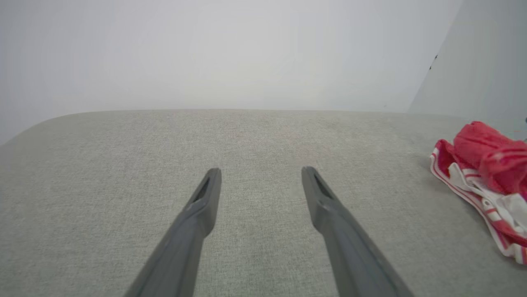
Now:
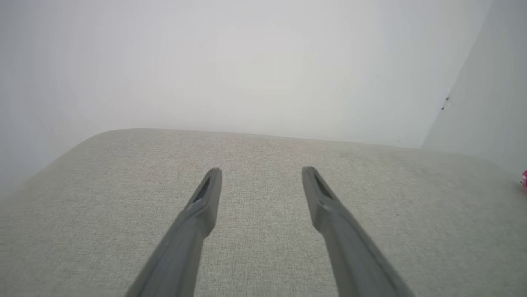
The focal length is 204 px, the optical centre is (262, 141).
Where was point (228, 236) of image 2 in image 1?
hidden
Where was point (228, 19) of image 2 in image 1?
out of view
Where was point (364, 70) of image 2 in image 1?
[348, 27]
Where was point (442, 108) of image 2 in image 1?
[429, 68]
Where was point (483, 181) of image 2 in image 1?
hidden
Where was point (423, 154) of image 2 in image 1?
[415, 118]
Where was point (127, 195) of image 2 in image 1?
[55, 201]
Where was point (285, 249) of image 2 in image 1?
[264, 255]
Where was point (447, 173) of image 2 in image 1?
[442, 137]
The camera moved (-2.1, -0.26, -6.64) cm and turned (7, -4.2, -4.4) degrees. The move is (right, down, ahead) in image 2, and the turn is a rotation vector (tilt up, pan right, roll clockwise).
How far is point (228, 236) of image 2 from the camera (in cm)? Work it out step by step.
Same point in image 1: hidden, so can't triangulate
Estimated depth: about 23.6 cm
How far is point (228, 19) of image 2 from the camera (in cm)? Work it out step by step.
Same point in image 1: out of view, so can't triangulate
Estimated depth: about 52.7 cm
